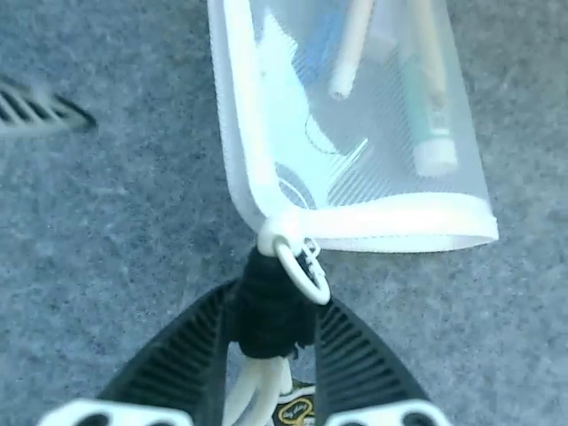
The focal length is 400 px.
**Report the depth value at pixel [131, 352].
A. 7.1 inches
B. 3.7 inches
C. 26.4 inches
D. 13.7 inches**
A.

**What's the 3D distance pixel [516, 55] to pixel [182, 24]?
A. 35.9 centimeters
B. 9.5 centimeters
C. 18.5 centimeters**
C.

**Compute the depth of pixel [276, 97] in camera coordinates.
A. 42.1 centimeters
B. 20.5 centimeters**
B.

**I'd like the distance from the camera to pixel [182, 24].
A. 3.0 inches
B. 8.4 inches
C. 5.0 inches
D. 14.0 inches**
B.

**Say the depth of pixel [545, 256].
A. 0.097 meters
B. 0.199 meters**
B.

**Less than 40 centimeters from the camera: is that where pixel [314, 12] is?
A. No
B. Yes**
B.

